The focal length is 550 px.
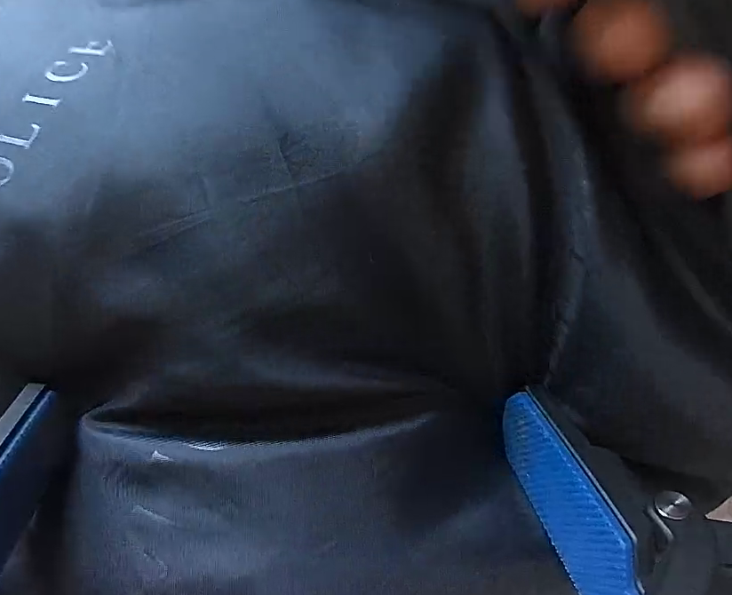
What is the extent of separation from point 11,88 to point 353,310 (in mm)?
95

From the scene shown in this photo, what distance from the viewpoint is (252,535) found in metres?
0.092

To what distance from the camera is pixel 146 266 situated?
3.74 inches

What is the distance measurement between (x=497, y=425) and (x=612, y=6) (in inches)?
3.40

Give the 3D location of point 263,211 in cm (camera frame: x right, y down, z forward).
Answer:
(-1.9, -1.5, 9.7)

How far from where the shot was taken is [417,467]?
0.101m

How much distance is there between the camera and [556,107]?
0.109 metres

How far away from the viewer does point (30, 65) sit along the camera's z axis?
0.342ft

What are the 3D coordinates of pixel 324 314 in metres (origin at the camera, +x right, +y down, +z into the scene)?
(-0.007, 0.003, 0.098)

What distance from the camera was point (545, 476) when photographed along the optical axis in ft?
0.307

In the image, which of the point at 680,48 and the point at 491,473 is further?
the point at 491,473

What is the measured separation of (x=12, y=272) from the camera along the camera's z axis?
9.2 cm

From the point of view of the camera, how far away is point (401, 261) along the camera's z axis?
0.101m

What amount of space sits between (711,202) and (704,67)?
0.088 ft

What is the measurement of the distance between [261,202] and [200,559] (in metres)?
0.068

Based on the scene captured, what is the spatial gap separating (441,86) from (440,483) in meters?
0.078

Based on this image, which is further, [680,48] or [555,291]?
[555,291]

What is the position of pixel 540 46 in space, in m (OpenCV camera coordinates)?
(0.041, -0.055, 0.110)

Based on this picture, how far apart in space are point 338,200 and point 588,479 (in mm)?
66

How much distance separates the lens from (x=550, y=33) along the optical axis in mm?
109
